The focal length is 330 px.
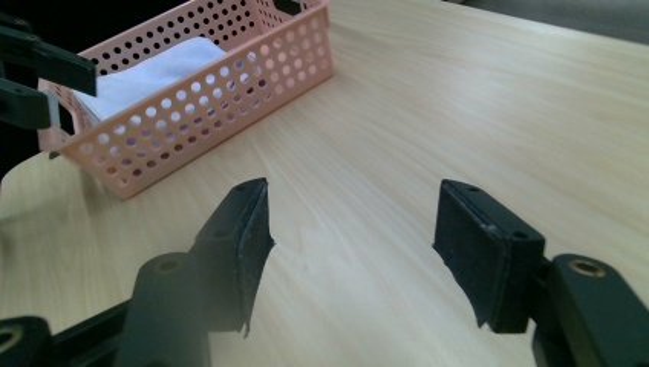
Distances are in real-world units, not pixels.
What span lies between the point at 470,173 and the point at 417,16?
288 millimetres

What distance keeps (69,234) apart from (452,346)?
35.0 centimetres

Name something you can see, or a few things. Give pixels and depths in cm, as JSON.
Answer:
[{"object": "cloth", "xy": [164, 64], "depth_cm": 41.7}]

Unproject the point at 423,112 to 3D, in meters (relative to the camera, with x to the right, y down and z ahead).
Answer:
(0.094, -0.067, 0.316)

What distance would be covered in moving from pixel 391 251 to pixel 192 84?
241mm

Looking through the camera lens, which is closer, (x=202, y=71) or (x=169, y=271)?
(x=169, y=271)

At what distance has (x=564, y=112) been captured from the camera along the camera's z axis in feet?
0.907

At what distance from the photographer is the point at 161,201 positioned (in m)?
0.321

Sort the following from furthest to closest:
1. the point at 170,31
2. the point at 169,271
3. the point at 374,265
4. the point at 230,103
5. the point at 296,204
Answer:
the point at 170,31, the point at 230,103, the point at 296,204, the point at 374,265, the point at 169,271

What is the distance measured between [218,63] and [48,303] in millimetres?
248

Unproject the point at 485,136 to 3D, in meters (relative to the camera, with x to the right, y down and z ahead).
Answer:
(0.136, -0.039, 0.278)

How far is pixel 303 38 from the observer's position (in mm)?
344

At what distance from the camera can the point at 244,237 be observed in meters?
0.074

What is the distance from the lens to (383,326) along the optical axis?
19.9cm

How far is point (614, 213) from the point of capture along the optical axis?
212mm

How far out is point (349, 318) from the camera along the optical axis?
0.679 ft

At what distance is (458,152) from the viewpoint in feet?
0.900

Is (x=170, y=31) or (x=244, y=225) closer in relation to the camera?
(x=244, y=225)
